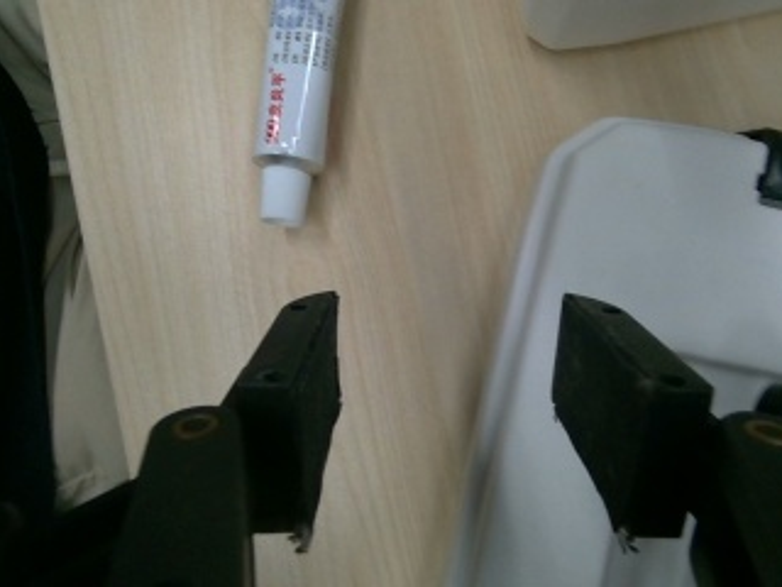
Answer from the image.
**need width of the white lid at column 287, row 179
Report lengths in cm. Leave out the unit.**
1.3

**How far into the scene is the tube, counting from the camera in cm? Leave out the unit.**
16.0

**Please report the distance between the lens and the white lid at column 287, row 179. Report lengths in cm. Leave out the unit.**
16.1

